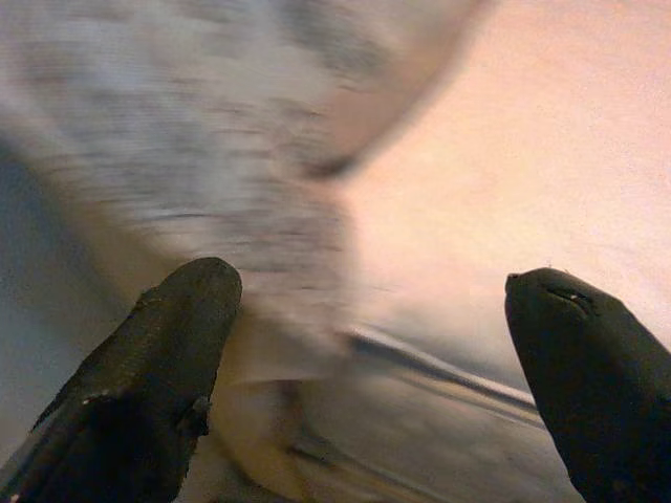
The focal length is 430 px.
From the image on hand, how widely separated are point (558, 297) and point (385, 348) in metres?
0.270

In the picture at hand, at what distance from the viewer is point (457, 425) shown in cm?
35.2

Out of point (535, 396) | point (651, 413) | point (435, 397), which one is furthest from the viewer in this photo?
point (435, 397)

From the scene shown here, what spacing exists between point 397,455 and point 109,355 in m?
0.381

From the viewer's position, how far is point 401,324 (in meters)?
0.343

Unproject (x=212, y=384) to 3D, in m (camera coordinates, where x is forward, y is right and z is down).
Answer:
(0.087, -0.026, 0.027)

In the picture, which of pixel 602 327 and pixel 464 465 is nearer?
pixel 602 327

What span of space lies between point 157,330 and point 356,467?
0.423 m

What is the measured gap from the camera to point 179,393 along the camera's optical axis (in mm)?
68

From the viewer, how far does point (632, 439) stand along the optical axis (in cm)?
6.3

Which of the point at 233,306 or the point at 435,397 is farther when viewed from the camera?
the point at 435,397

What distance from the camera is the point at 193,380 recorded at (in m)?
0.073

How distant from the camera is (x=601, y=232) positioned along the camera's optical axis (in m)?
0.390

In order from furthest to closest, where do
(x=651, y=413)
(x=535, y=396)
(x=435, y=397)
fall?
1. (x=435, y=397)
2. (x=535, y=396)
3. (x=651, y=413)

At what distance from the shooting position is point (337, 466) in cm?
44.7

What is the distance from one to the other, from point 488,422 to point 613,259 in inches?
6.95

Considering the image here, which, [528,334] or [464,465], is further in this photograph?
[464,465]

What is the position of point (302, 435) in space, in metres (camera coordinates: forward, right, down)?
(0.428, -0.039, 0.183)

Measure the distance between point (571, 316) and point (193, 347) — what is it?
0.067m

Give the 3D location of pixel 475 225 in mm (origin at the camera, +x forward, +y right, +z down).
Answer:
(391, 122, -24)

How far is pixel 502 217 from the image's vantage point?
401 mm

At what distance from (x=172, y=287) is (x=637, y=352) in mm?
80

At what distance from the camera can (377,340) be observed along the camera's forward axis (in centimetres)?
34.2
